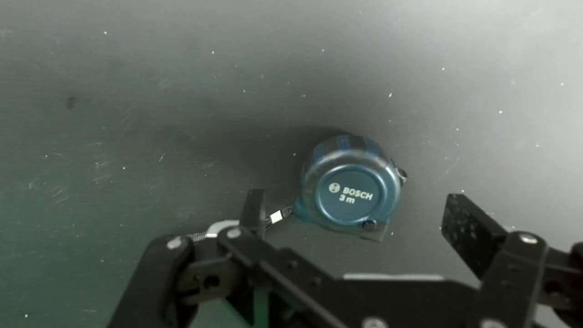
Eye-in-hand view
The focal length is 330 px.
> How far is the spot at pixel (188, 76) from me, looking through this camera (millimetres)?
210 millimetres
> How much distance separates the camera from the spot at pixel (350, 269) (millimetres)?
259 millimetres
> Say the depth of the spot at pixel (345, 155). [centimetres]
18.8 centimetres
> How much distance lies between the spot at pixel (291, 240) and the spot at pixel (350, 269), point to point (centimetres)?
5.2 centimetres
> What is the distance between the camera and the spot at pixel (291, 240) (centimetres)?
25.1 centimetres
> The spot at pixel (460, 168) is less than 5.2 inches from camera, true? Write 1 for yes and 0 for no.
0
